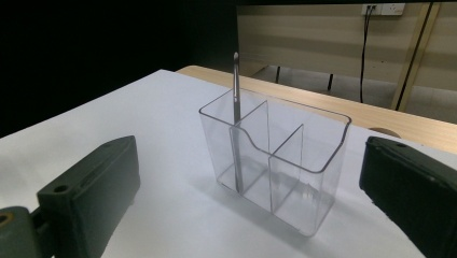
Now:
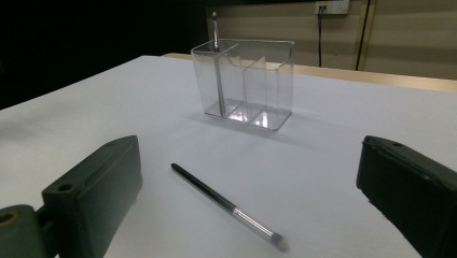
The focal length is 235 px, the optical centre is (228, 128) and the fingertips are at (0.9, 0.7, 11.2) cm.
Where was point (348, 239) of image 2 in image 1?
out of view
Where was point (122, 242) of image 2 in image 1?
out of view
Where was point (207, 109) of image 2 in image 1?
[220, 174]
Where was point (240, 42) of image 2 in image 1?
[269, 98]
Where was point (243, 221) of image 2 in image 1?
out of view
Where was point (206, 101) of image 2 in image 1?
[217, 164]
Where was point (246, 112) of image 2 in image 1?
[270, 191]
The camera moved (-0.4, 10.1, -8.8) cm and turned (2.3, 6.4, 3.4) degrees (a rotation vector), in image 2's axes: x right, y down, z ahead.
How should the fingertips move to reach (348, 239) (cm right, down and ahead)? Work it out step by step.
Same point in image 1: out of view, so can't triangulate
Depth: about 17.9 cm
Right of the camera: about 9.3 cm
Down from the camera: about 8.6 cm
From the fingertips = (right, down, depth) - fingertips = (9.3, 8.6, 17.9) - (0.9, 0.7, 11.2) = (8.4, 7.9, 6.7) cm
Is that point where the fingertips would close? no
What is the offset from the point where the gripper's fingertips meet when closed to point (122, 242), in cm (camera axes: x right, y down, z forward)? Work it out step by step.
Same point in image 1: out of view, so can't triangulate
Depth: about 20.2 cm
Right of the camera = (x - centre x) * depth / focal length = (122 - 228) * 20.2 / 235 = -9.1 cm
Down from the camera = (y - centre y) * depth / focal length = (242 - 128) * 20.2 / 235 = 9.8 cm
From the fingertips = (right, down, depth) - fingertips = (-9.1, 9.8, 20.2) - (0.9, 0.7, 11.2) = (-10.0, 9.1, 9.0) cm
Is that point where the fingertips would close? no
